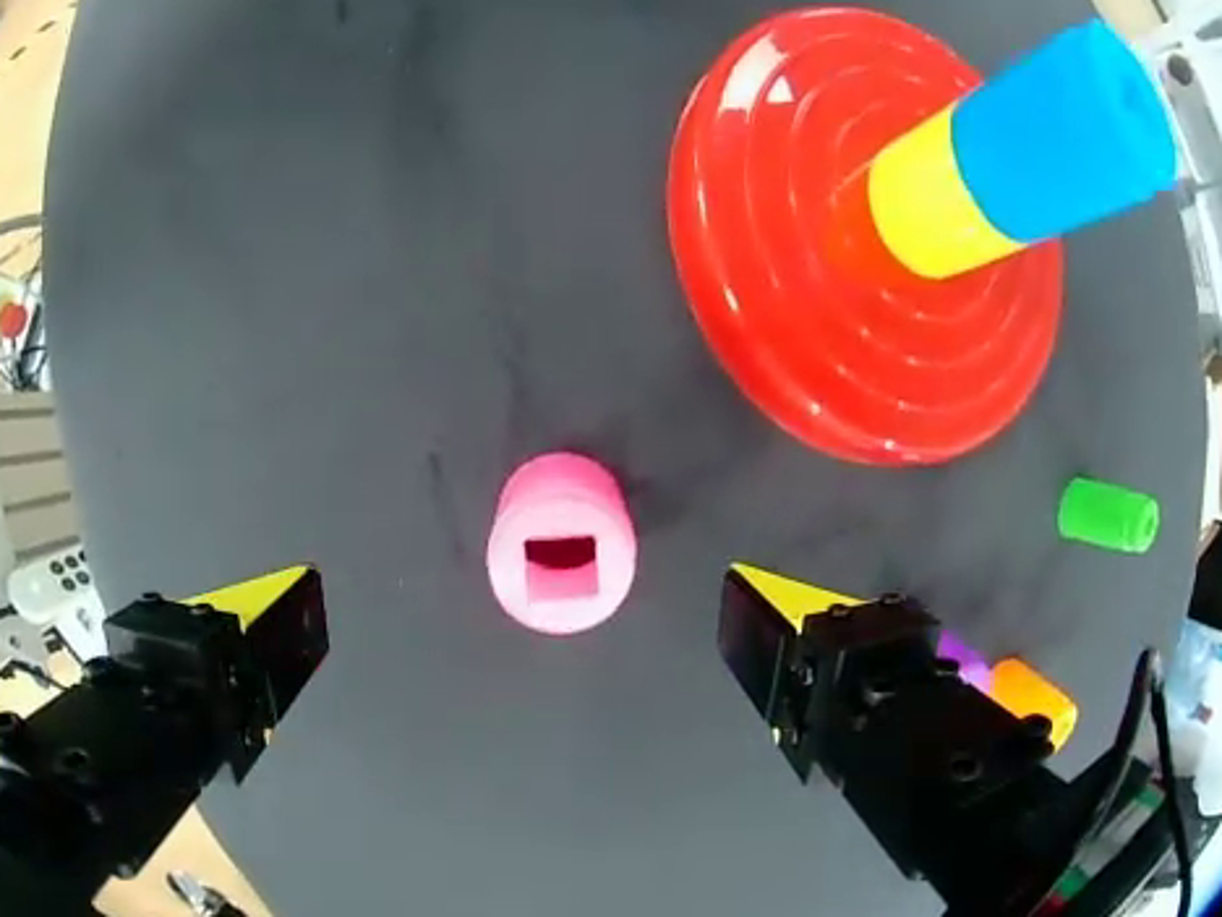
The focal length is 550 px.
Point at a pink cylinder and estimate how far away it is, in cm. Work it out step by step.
Location: (562, 536)
Opposite edges: (489, 543), (635, 543)
Size in the image = 635 - 489 = 146 px
True size: about 3.3 cm
Distance from the camera = focal length * true size / size in the image = 550 * 3.3 / 146 = 12.4 cm
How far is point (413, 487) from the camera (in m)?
0.18
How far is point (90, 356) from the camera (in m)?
0.18
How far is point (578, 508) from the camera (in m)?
0.12
